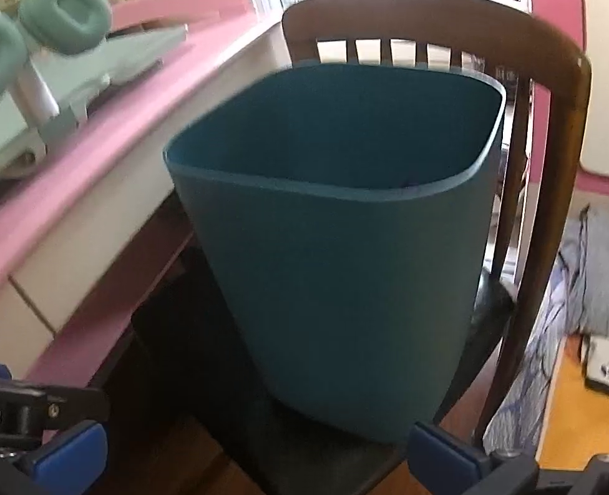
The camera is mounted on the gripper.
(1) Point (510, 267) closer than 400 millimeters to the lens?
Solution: No.
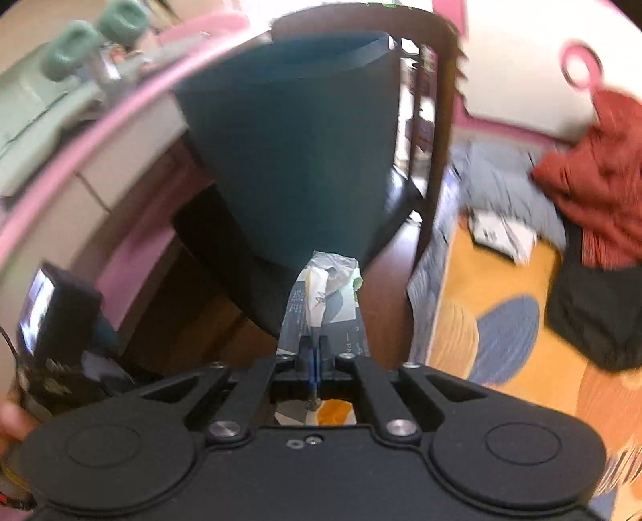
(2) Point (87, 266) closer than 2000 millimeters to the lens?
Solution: Yes.
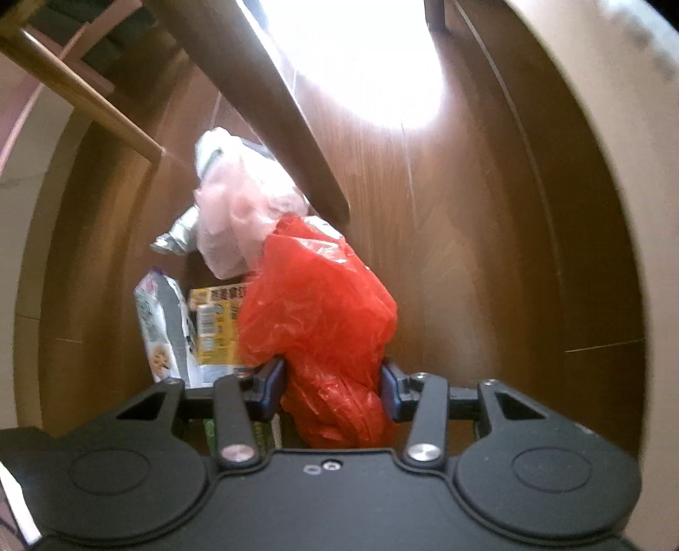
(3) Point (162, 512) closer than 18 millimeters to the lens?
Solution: No.
